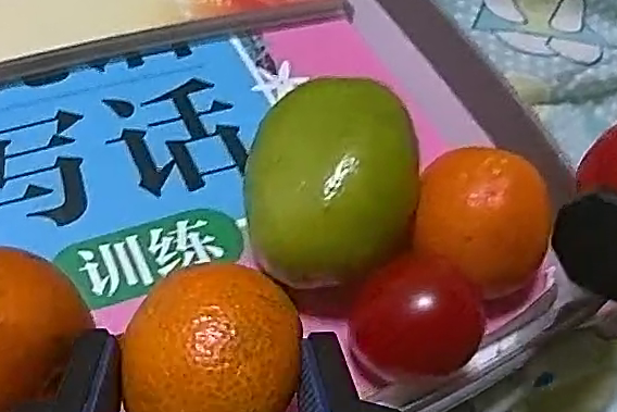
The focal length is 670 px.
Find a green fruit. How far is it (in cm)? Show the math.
Position in the image: (334, 167)
Edge pixels: (331, 78), (331, 284)
Size in the image = 284 − 78 = 206 px
Physical size ≈ 4.9 cm
Depth = focal length × physical size ÷ size in the image = 670 × 4.9 ÷ 206 = 15.9 cm
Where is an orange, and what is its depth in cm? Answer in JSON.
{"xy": [213, 339], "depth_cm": 11.1}
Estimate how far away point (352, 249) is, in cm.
14.9
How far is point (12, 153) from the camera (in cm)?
18.3
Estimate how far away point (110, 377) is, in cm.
10.7
